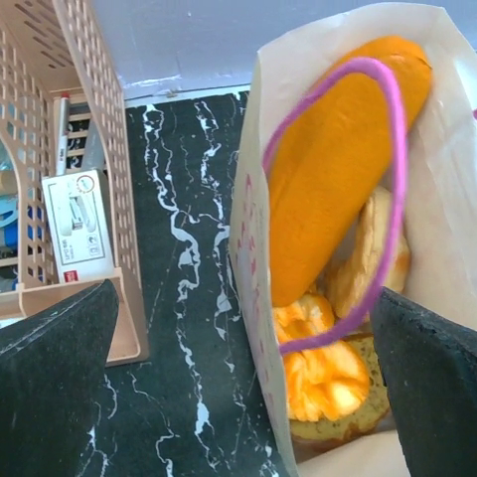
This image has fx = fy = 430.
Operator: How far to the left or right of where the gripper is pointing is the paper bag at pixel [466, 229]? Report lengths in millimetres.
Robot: 127 mm right.
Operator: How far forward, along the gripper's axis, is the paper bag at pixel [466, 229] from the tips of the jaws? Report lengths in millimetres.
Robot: Around 82 mm.
